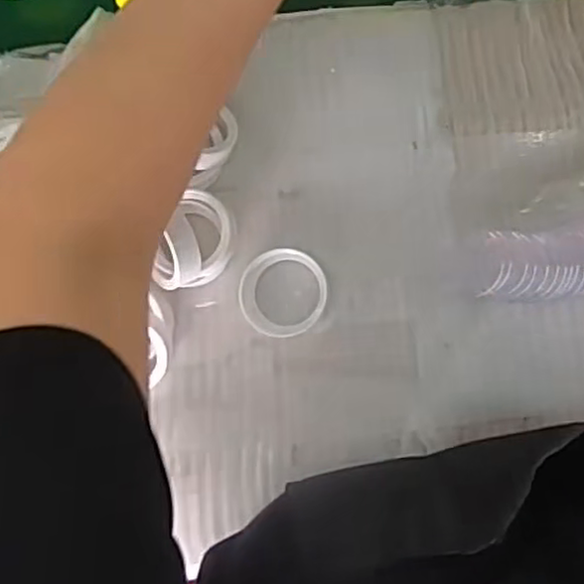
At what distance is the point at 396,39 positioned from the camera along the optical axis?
40.1 centimetres

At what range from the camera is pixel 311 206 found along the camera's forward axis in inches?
16.44

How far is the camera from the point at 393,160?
0.402m

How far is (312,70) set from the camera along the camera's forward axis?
41.1 cm

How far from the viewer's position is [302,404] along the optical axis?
1.336ft

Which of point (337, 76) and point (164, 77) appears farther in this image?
point (337, 76)

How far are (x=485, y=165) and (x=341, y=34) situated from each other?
128 mm

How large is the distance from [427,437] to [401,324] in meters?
0.069

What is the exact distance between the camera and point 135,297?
306mm

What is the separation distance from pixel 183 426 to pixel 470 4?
1.057 feet

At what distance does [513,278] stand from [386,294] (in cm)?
8.0

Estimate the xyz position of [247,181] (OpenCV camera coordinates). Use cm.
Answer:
(-2.5, -7.3, 42.1)

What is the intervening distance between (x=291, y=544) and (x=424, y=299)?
0.600 feet

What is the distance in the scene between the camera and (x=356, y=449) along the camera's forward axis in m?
0.395

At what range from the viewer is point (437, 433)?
38.8cm

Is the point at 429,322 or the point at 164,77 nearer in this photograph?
the point at 164,77

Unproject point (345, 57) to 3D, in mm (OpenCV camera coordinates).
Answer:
(36, -154, 408)

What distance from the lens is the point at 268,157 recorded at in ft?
1.376

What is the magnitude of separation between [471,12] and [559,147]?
0.106 meters

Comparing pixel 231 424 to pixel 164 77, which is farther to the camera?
pixel 231 424

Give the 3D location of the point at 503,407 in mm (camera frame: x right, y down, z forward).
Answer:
(130, 69, 385)
